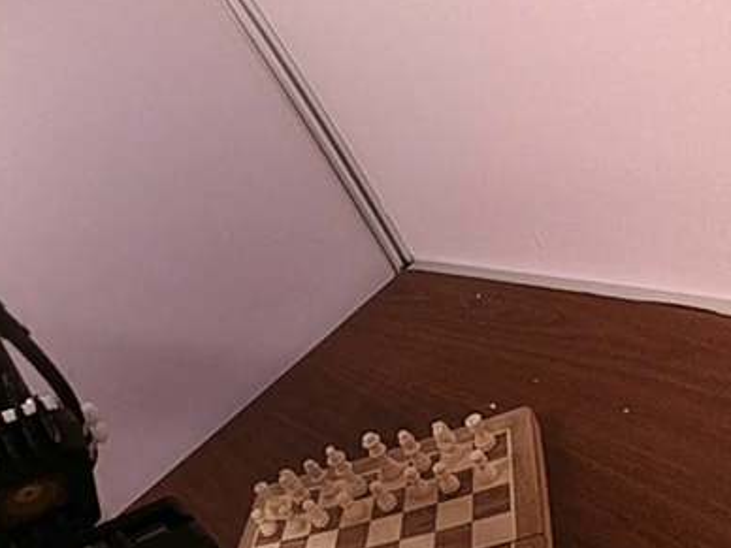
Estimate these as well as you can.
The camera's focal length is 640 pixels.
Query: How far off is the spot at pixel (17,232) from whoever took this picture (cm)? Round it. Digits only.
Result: 73
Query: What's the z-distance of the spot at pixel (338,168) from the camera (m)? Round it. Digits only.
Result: 0.96
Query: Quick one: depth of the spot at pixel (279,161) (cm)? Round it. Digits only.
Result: 92
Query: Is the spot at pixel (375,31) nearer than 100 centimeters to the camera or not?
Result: yes
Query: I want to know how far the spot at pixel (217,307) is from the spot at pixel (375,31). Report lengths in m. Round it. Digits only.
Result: 0.43
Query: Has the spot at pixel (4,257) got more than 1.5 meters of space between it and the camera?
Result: no
